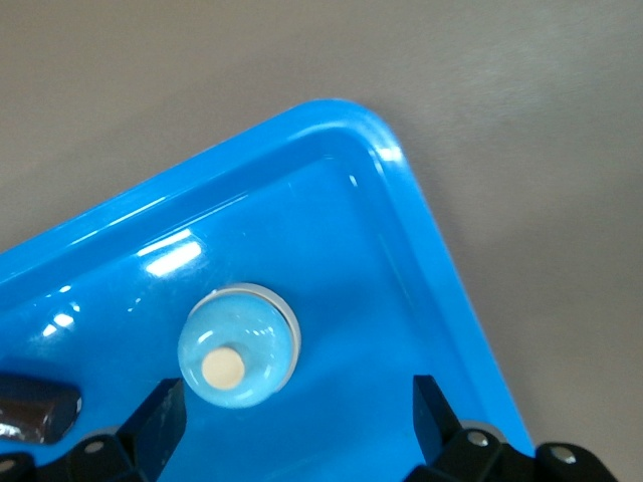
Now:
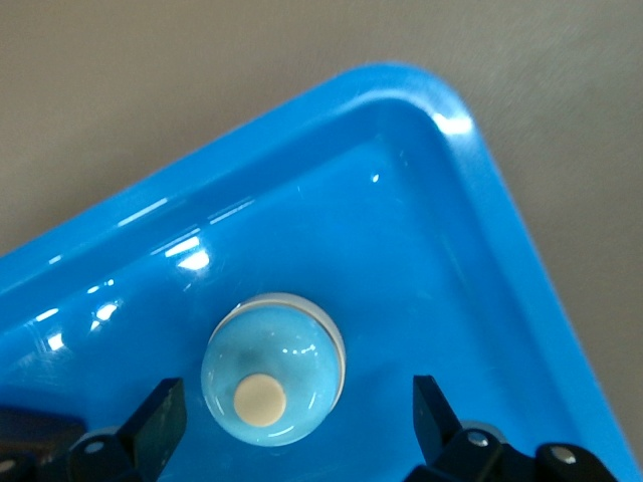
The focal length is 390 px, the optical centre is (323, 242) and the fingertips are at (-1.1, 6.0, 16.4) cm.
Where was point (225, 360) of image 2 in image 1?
[197, 337]
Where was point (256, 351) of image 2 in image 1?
[223, 330]
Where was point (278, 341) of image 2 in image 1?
[242, 323]
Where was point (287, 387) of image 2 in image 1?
[247, 359]
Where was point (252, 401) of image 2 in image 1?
[217, 369]
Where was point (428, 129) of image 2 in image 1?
[367, 154]
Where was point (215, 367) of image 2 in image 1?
[188, 341]
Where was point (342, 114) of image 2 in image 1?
[297, 139]
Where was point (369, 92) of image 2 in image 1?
[319, 122]
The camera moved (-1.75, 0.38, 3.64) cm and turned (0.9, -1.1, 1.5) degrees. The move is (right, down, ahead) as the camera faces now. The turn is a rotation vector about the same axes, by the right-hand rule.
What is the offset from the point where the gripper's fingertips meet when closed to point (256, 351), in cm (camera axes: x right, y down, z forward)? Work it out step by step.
Match in image 1: (223, 330)
Lens distortion: small
With the camera's turn undone = (223, 330) rotated by (-0.9, 1.1, -1.5) degrees = (233, 339)
Shift in x = 233 - 256 = -23 px
Pixels from centre = 233 - 323 = -90 px
Depth = (focal length × move right - pixels from centre × move ahead) / shift = (390 × (-1.75) - (-90) × 3.64) / (-23) = (-682.5 - (-327.6)) / (-23) = -354.9 / (-23) = 15.4 cm
Right of the camera = (x - centre x) × depth / focal length = (256 - 323) × 15.4 / 390 = -2.6 cm
Down from the camera = (y - centre y) × depth / focal length = (351 - 242) × 15.4 / 390 = 4.3 cm
From the fingertips = (right, down, depth) - fingertips = (-2.6, 4.3, 15.4) - (-1.1, 6.0, 16.4) = (-1.5, -1.7, -1.0) cm
Would the fingertips close on that exact spot? maybe
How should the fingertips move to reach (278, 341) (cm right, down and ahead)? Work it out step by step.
Match in image 1: (242, 323)
Lens distortion: small
With the camera's turn undone = (242, 323) rotated by (-0.9, 1.1, -1.5) degrees = (252, 331)
Shift in x = 252 - 278 = -26 px
Pixels from centre = 252 - 323 = -71 px
Depth = (focal length × move right - pixels from centre × move ahead) / shift = (390 × (-1.75) - (-71) × 3.64) / (-26) = (-682.5 - (-258.44)) / (-26) = -424.06 / (-26) = 16.3 cm
Right of the camera = (x - centre x) × depth / focal length = (278 - 323) × 16.3 / 390 = -1.9 cm
Down from the camera = (y - centre y) × depth / focal length = (341 - 242) × 16.3 / 390 = 4.1 cm
From the fingertips = (right, down, depth) - fingertips = (-1.9, 4.1, 16.3) - (-1.1, 6.0, 16.4) = (-0.8, -1.9, -0.1) cm
Would the fingertips close on that exact spot? no
